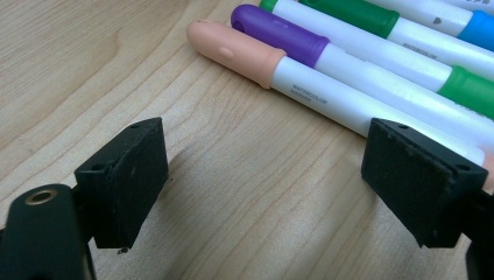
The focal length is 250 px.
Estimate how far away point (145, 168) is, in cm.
7.2
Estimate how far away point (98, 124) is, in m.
0.109
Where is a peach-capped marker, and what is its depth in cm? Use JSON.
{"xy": [260, 61], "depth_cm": 10.5}
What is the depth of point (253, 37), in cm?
11.6
